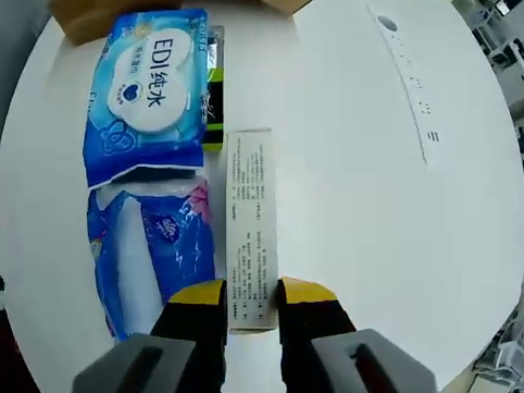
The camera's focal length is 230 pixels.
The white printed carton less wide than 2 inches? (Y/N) Y.
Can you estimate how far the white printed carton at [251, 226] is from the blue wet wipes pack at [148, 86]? Roughly 5.5 inches.
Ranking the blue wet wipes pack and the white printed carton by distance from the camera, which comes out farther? The blue wet wipes pack.
